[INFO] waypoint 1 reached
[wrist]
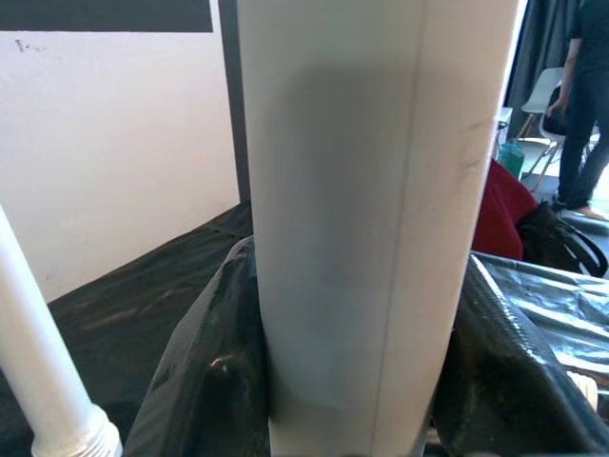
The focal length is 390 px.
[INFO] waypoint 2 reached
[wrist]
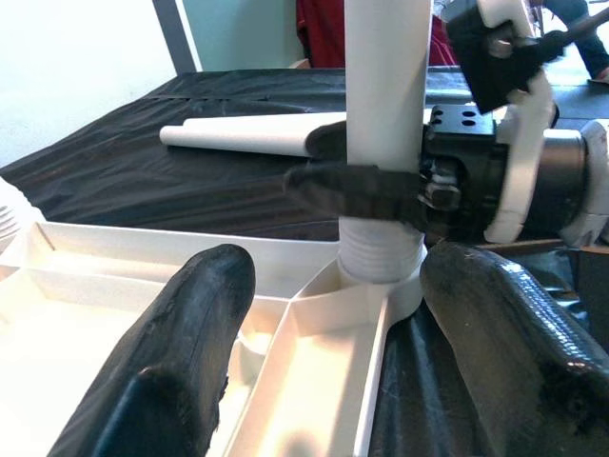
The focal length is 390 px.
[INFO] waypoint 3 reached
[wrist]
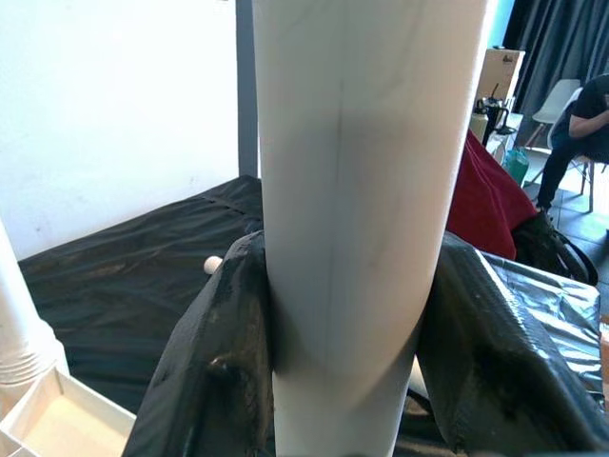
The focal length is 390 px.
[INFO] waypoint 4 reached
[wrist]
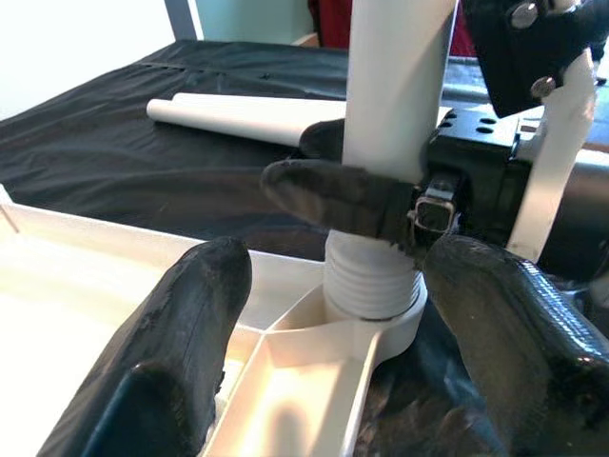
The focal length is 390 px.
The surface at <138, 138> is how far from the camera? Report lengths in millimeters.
Roughly 517 millimetres.
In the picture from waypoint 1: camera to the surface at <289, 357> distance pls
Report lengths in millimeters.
Roughly 63 millimetres.
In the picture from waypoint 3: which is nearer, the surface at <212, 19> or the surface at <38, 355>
The surface at <38, 355>.
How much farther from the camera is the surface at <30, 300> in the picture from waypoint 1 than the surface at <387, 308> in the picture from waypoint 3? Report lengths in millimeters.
184 millimetres.
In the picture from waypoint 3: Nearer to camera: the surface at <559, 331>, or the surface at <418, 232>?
The surface at <418, 232>.
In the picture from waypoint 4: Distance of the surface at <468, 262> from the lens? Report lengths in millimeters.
Roughly 80 millimetres.
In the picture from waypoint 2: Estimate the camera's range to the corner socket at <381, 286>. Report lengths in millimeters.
Roughly 214 millimetres.
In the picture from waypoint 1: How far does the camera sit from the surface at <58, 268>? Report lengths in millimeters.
Roughly 517 millimetres.
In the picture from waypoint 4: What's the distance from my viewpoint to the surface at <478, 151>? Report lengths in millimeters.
Roughly 125 millimetres.
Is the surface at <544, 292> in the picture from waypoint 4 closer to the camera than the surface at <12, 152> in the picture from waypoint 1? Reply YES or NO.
YES.
